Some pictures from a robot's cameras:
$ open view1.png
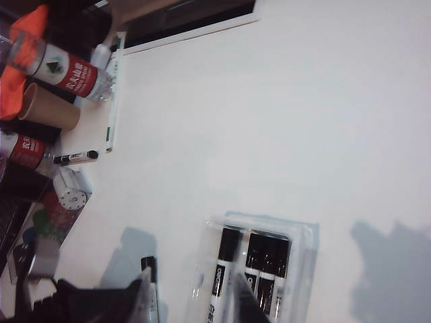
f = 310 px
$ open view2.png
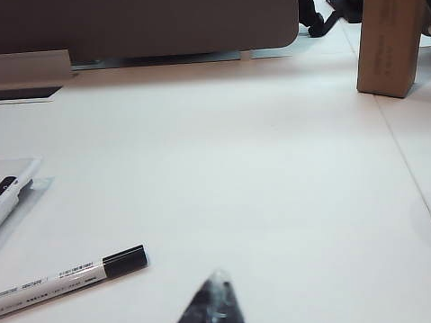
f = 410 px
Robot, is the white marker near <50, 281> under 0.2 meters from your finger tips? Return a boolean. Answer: False
